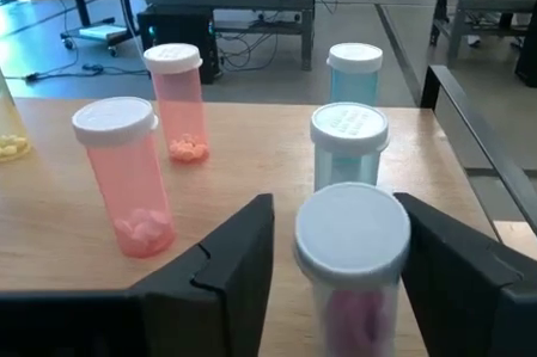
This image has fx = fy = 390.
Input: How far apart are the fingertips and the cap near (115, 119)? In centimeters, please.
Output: 8.1 centimetres
